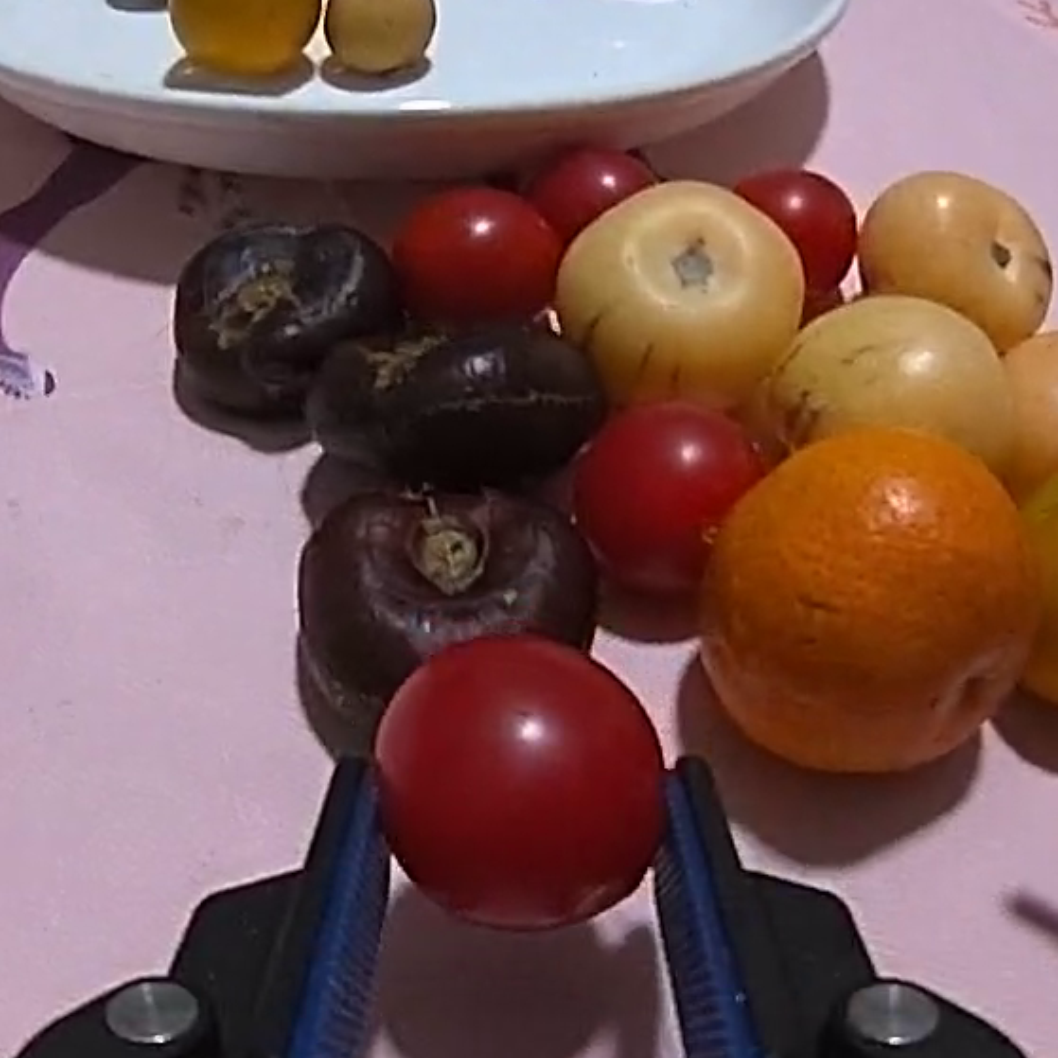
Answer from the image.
[request] Would `dist(the orange at pixel x=865, y=589) < dist(the dark fruit at pixel x=265, y=299)` evaluate to true, with dist measured from the camera?
Options: no | yes
[reply] yes
[request] Between the orange at pixel x=865, y=589 and the dark fruit at pixel x=265, y=299, which would max() with key set to pixel x return, the orange at pixel x=865, y=589 or the dark fruit at pixel x=265, y=299?
Options: the dark fruit | the orange
[reply] the orange
[request] A pointer held at the orange at pixel x=865, y=589 should indicate the dark fruit at pixel x=265, y=299. Which way in the image does it aim horizontally, right or left?
Options: right | left
[reply] left
[request] With equal real widths, which would appear wider in the image: the orange at pixel x=865, y=589 or the dark fruit at pixel x=265, y=299?
Options: the dark fruit | the orange
[reply] the orange
[request] Measuring distance in pixels from the image's bottom edge, which of the orange at pixel x=865, y=589 or the dark fruit at pixel x=265, y=299 is farther?
Options: the dark fruit | the orange
[reply] the dark fruit
